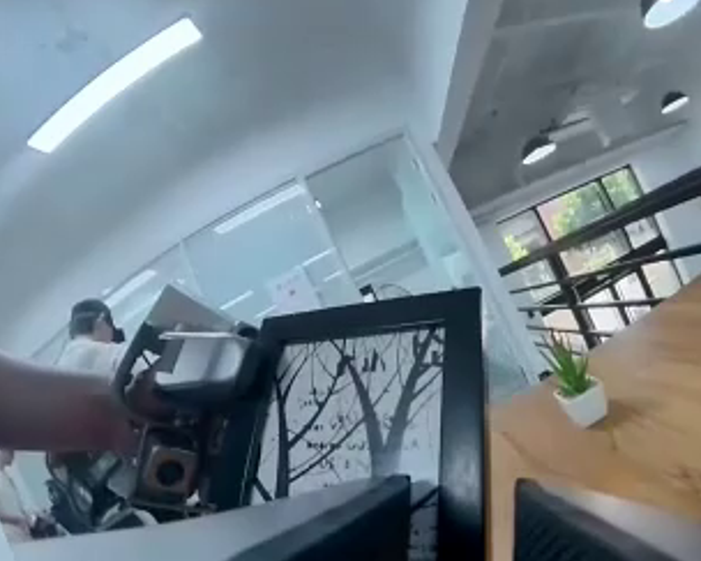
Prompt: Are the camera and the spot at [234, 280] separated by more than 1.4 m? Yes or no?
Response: yes

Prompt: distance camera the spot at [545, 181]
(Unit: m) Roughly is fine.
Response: 4.7

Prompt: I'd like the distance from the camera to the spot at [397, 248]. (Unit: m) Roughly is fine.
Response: 3.5

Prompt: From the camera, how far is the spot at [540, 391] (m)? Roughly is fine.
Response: 0.5

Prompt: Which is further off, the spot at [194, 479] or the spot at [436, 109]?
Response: spot at [436, 109]

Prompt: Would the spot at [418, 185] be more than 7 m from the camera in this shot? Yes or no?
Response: no

